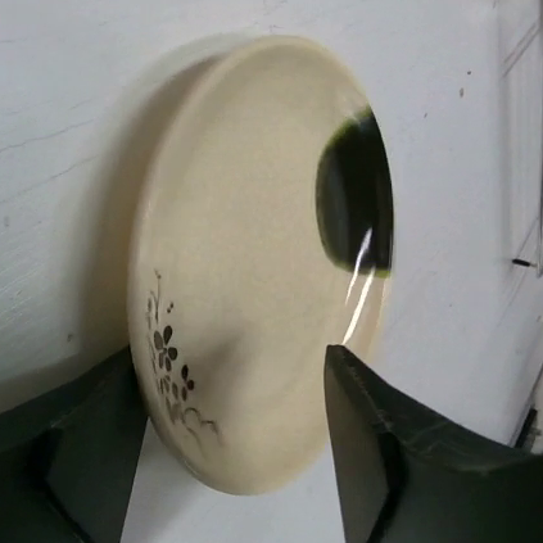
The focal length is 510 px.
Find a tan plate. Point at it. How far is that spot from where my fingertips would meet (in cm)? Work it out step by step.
Where the fingertips would meet: pixel (235, 353), depth ≈ 14.9 cm
Tan plate: pixel (252, 240), depth ≈ 17.0 cm
Ahead = object depth − fingertip depth = 17.0 − 14.9 = 2.1 cm
Right of the fingertips ≈ 0.5 cm
Down from the fingertips ≈ -3.5 cm
Straight-line distance = √(ahead² + right² + down²) = √(2.1² + 0.5² + (-3.5)²) = 4.1 cm
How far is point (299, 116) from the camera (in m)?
0.174
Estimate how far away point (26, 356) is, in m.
0.124
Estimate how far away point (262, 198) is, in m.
0.170
